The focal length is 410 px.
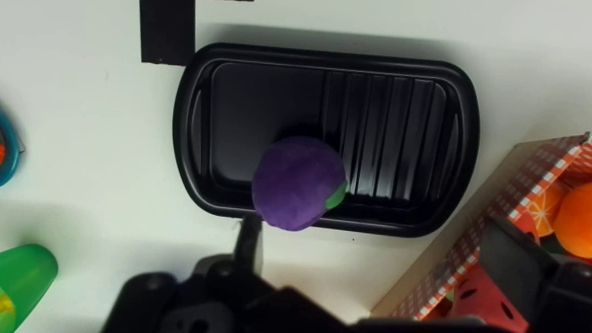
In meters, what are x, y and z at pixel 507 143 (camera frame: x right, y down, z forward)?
(0.186, -0.020, 0.362)

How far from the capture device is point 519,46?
0.34 metres

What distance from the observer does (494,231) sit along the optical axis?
15.0 cm

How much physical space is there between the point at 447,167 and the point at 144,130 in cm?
28.0

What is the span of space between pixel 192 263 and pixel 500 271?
0.34 meters

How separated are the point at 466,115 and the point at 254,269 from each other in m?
0.26

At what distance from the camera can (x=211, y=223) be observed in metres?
0.41

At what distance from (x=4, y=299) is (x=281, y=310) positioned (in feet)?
1.43

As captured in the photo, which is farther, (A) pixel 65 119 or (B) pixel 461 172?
(A) pixel 65 119

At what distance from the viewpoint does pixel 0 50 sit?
38.0 centimetres

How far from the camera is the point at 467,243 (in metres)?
0.31

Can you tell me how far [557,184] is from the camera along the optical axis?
320 mm

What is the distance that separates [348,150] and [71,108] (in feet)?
0.88

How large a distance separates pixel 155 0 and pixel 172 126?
11.1 cm

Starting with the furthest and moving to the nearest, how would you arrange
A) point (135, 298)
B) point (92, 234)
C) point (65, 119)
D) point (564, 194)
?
point (92, 234)
point (65, 119)
point (564, 194)
point (135, 298)

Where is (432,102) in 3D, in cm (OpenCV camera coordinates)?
(11.8, -5.6, 35.5)

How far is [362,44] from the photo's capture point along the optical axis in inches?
13.78

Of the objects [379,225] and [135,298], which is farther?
[379,225]

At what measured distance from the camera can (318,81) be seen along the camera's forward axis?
35.9 centimetres

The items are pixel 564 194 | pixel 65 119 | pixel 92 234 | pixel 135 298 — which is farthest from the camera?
pixel 92 234

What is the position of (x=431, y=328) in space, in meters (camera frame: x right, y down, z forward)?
(0.032, 0.038, 0.095)

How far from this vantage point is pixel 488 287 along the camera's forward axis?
0.26 metres

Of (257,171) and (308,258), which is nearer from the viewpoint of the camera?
(257,171)
